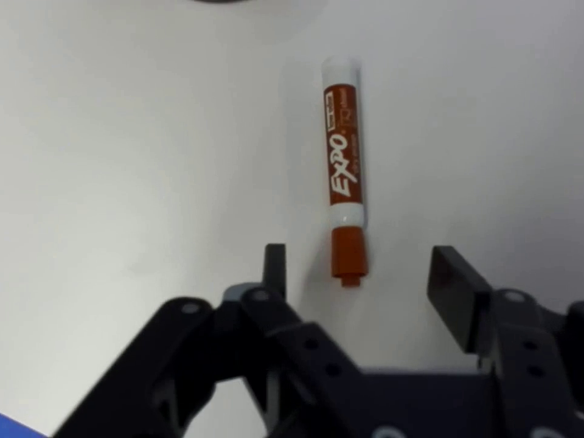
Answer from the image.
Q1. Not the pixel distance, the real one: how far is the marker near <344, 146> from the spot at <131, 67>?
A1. approx. 12.7 centimetres

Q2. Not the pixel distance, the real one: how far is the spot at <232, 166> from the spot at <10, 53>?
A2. approx. 14.2 centimetres

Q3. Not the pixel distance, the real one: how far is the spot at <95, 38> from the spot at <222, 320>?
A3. approx. 20.7 centimetres

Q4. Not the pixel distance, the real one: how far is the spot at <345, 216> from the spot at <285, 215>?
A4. approx. 3.1 centimetres

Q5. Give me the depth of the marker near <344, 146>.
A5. approx. 23.0 centimetres

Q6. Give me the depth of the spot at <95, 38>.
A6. approx. 25.0 centimetres

